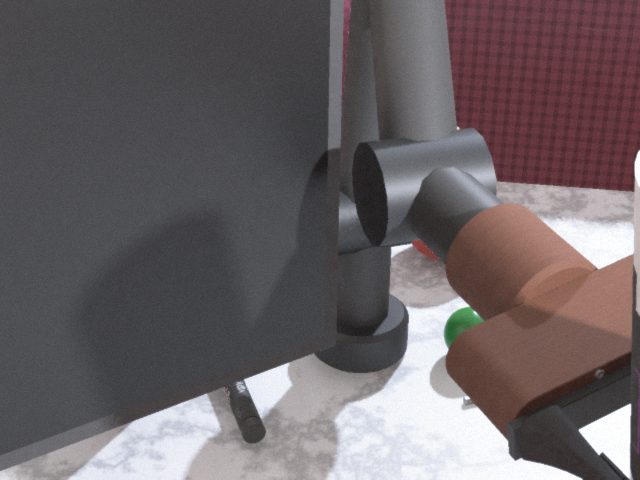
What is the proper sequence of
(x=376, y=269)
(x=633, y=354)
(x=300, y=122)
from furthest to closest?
1. (x=376, y=269)
2. (x=300, y=122)
3. (x=633, y=354)

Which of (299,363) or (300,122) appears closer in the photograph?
(300,122)

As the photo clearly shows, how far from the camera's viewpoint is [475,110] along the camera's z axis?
1.464m

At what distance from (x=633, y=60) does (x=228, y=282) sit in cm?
84.1

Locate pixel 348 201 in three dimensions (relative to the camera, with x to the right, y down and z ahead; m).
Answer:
(0.021, -0.028, 0.885)

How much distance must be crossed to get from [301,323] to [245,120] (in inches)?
5.96

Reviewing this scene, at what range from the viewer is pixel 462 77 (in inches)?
56.90

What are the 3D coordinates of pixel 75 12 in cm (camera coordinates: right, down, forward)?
(-11.5, -10.7, 58.0)

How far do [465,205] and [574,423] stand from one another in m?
0.142

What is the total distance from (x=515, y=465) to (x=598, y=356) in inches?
13.16

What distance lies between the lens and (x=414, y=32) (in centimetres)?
70.1

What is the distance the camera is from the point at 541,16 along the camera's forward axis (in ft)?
4.573

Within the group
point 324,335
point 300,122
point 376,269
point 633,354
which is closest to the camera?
point 633,354

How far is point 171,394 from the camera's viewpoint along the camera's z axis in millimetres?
723

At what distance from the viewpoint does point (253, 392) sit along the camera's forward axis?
930mm

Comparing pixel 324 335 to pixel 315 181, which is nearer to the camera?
pixel 315 181

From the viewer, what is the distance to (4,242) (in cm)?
61.4

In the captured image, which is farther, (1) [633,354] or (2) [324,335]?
(2) [324,335]

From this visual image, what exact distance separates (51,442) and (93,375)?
1.80 inches

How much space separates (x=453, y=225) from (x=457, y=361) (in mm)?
93

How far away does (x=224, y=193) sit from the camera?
678mm

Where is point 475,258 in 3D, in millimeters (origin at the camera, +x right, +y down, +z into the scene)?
(77, 9, 608)

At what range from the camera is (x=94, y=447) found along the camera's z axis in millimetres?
874
